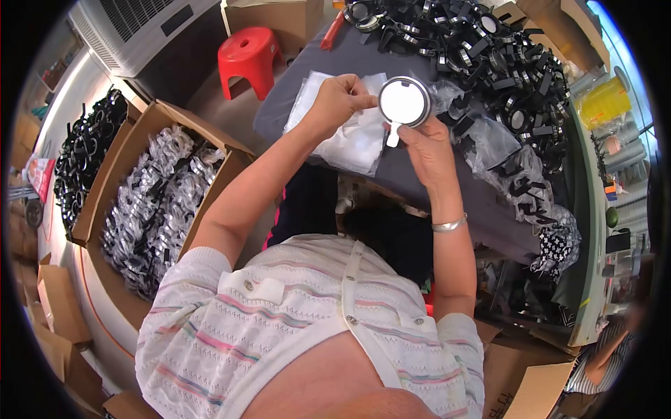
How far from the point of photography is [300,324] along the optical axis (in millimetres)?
170

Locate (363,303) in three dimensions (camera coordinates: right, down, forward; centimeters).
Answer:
(3.0, 11.1, 22.2)

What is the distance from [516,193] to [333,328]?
48.4 cm

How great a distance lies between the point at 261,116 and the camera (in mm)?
384

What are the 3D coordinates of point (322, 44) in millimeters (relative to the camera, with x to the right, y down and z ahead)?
(-34, -401, 429)

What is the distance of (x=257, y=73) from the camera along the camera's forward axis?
75.9 cm

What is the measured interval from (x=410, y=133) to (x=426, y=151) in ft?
0.102

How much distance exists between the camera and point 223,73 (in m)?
0.757

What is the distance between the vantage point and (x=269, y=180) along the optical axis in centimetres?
28.9

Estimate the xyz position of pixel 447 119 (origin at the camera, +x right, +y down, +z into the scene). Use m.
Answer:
(0.247, -0.191, 0.405)

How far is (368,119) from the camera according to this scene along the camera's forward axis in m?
0.372

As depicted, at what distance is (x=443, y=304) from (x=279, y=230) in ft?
1.227

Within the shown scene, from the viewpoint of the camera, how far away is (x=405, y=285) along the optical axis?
11.15 inches

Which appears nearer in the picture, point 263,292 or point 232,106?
point 263,292

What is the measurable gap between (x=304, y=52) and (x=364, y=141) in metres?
0.302

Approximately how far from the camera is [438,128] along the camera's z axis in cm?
25.5

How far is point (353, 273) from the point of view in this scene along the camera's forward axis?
0.287m

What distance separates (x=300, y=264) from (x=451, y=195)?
0.225 metres

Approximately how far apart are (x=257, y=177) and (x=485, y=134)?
409mm
